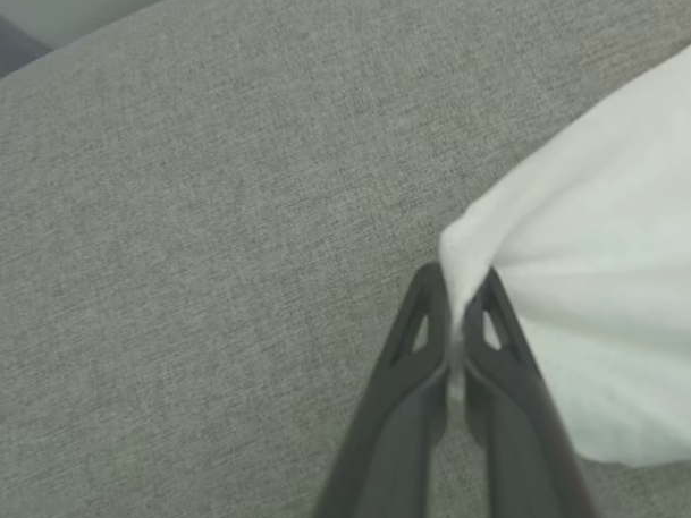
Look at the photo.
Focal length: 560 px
<question>Looking at this photo, is the spot at x=375, y=32 or the spot at x=567, y=348 farther from where the picture was taken?
a) the spot at x=375, y=32
b) the spot at x=567, y=348</question>
<answer>a</answer>
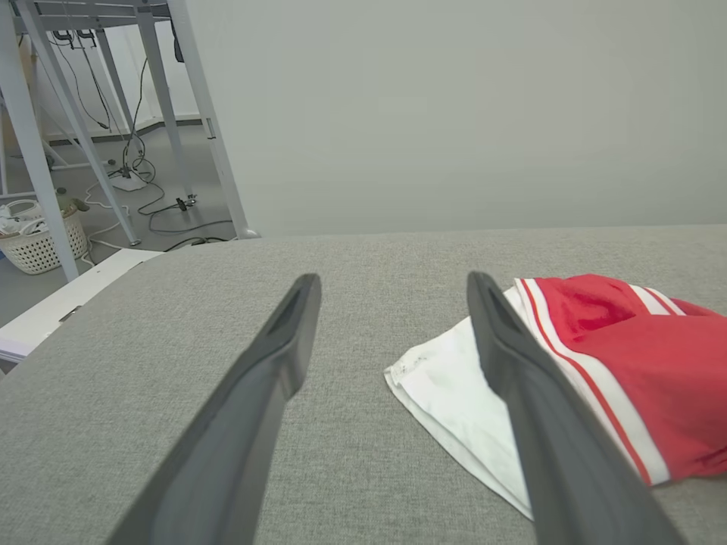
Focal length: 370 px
<question>Looking at this photo, is the spot at x=160, y=139 or the spot at x=670, y=216 farther from where the picture was taken?
a) the spot at x=160, y=139
b) the spot at x=670, y=216</question>
<answer>a</answer>
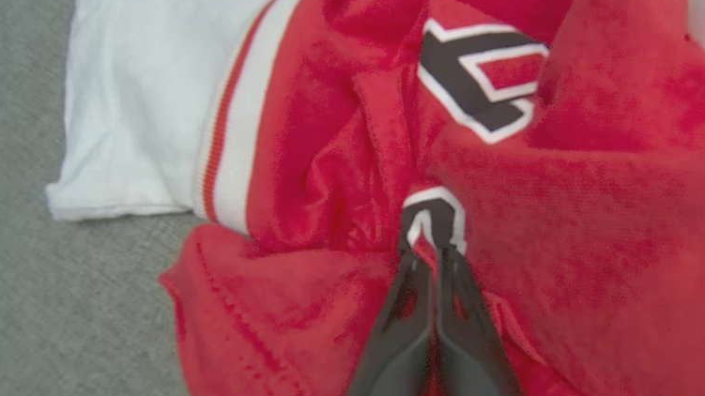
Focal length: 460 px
<question>Looking at this photo, is the spot at x=50, y=300 or the spot at x=464, y=20 farther from where the picture was taken?
a) the spot at x=464, y=20
b) the spot at x=50, y=300</question>
<answer>b</answer>
